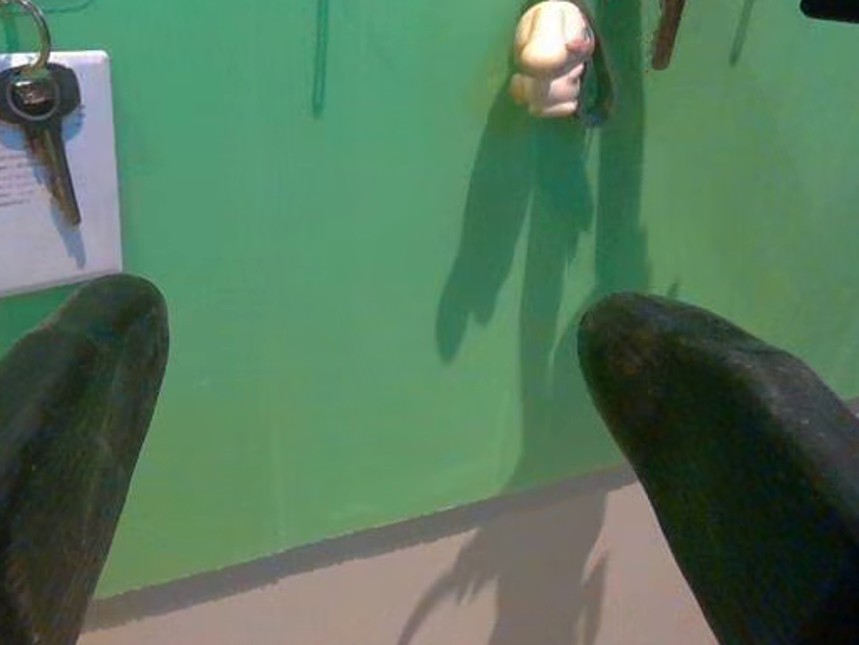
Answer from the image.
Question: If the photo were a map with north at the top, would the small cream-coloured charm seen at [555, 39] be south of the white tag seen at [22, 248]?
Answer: no

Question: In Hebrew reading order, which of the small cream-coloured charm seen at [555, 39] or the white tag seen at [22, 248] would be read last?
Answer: the white tag

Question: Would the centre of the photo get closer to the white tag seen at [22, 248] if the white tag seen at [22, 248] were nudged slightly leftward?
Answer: no

